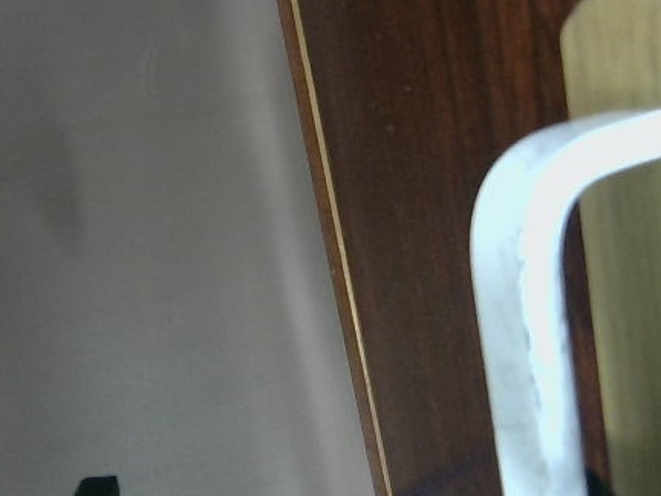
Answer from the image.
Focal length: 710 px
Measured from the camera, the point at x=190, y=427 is 9.9 in away.
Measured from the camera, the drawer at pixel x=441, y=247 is 7.9 in away.
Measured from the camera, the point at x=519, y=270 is 4.4 in away.
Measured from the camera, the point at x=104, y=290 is 9.1 in away.
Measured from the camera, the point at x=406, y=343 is 9.2 in away.
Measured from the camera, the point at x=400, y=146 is 8.0 in away.
